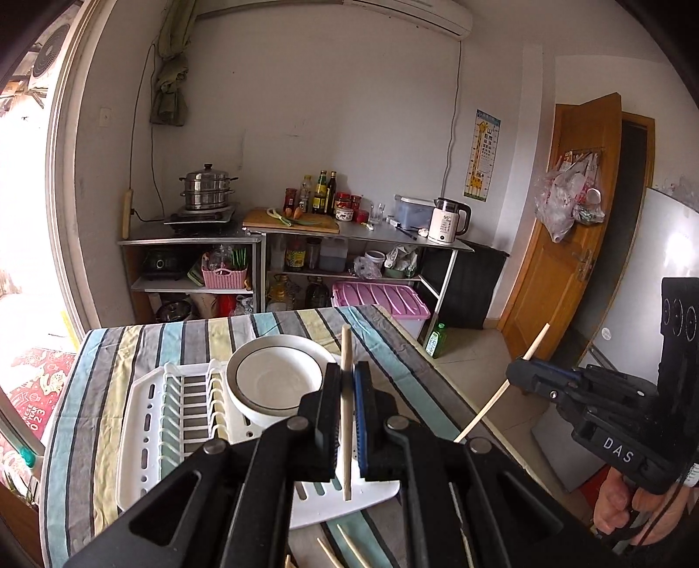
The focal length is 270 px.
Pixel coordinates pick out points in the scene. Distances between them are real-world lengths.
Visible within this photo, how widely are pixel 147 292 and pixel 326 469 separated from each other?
144.2 centimetres

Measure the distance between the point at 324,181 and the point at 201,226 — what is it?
73.8 cm

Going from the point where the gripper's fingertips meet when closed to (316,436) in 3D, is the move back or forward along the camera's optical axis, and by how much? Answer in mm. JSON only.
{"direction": "back", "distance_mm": 54}

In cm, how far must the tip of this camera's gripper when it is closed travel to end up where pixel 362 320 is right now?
49.9

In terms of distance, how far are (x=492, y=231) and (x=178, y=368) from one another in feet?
7.231

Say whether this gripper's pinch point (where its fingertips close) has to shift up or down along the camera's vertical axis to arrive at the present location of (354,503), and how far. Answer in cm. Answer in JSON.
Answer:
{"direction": "down", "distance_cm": 20.4}

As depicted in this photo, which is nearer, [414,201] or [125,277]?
[125,277]

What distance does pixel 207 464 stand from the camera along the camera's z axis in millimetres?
57

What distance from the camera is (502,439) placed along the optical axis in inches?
14.13

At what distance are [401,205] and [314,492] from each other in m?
1.505

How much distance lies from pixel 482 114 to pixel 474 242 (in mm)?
1016

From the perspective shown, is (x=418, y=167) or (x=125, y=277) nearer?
(x=125, y=277)

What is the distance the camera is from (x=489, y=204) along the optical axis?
1.767 metres

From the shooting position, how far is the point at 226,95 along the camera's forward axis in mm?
1092

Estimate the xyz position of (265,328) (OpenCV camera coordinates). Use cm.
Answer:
(-16.6, 5.9, 54.0)

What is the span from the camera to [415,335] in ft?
5.055

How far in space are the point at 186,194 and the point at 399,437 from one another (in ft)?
4.561

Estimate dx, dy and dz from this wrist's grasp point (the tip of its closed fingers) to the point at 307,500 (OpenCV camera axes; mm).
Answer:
(-44, 201, 121)

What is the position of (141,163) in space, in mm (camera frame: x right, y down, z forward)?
(-1054, -708, 952)

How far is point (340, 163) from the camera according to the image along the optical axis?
1.447 m

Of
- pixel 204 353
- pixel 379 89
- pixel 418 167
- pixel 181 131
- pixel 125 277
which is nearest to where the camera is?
pixel 204 353

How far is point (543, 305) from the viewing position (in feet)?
4.657

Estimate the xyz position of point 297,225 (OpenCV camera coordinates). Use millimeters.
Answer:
(-215, -340, 1170)

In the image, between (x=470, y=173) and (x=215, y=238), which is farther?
(x=470, y=173)

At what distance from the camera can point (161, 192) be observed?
1248 mm

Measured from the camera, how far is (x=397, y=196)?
1502 millimetres

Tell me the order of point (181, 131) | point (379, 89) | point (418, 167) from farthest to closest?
point (418, 167)
point (379, 89)
point (181, 131)
